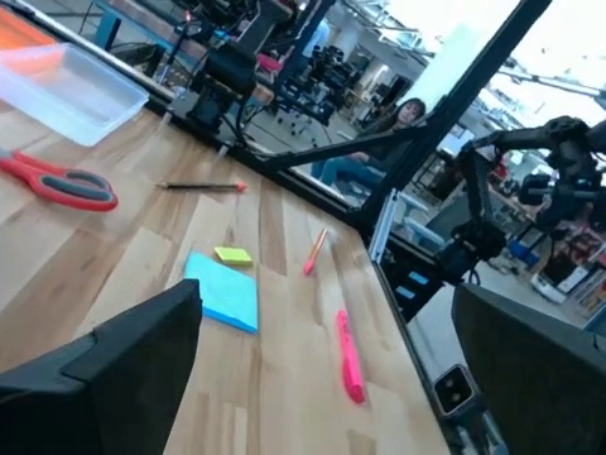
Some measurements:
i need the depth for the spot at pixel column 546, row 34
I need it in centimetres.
355.1
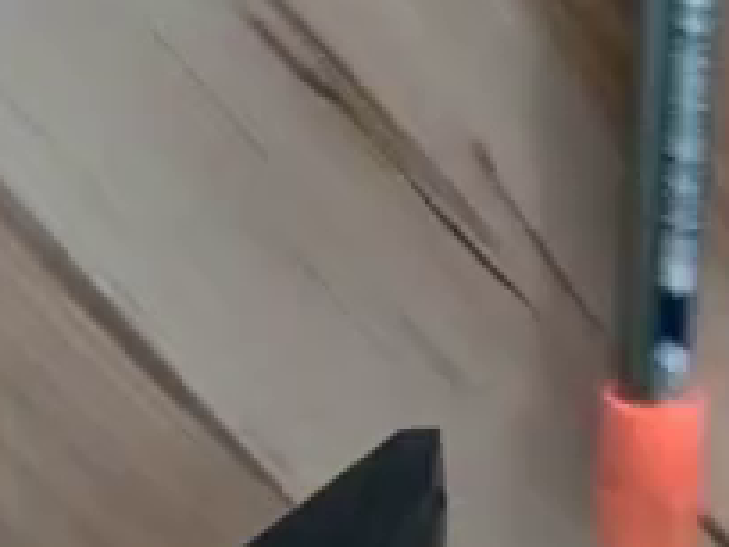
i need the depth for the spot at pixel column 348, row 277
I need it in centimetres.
12.3
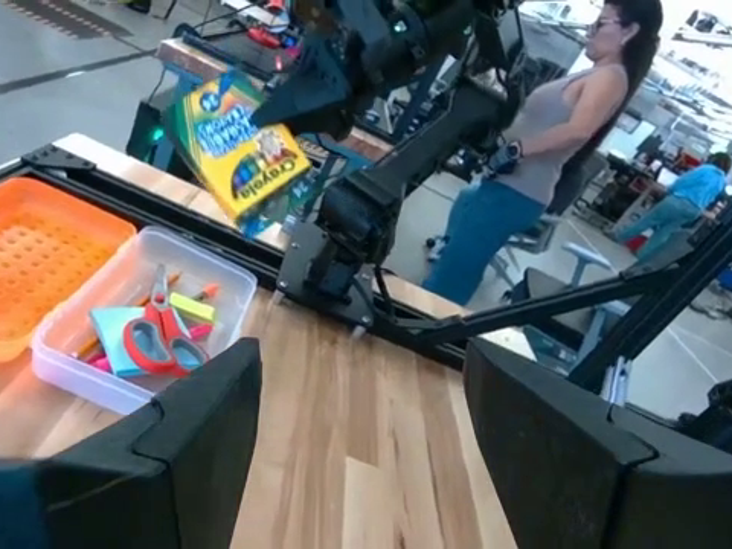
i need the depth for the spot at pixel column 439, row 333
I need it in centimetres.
62.4
